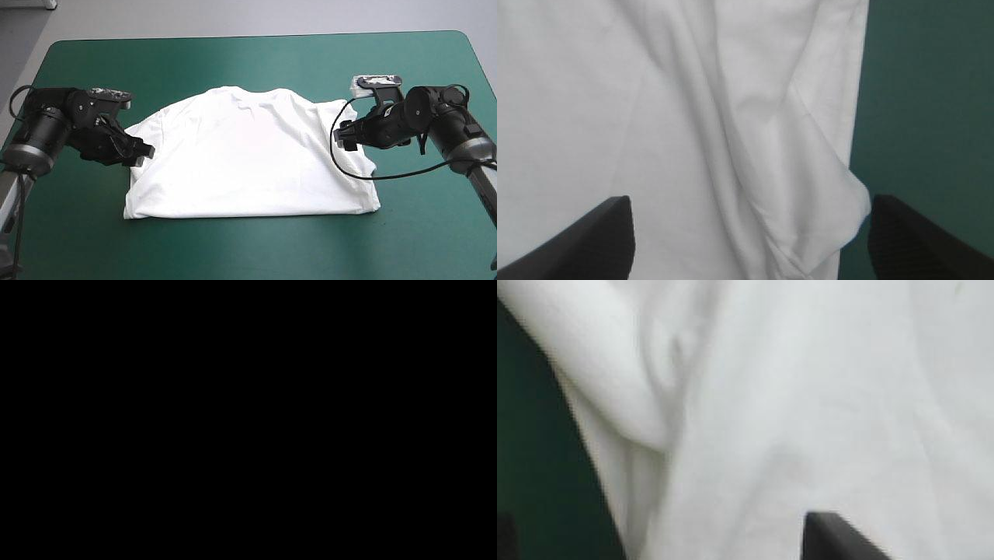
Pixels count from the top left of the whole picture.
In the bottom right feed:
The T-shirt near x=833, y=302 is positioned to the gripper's right.
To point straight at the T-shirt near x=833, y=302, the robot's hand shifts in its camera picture up.
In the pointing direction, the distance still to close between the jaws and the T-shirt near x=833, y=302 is 5.3 inches.
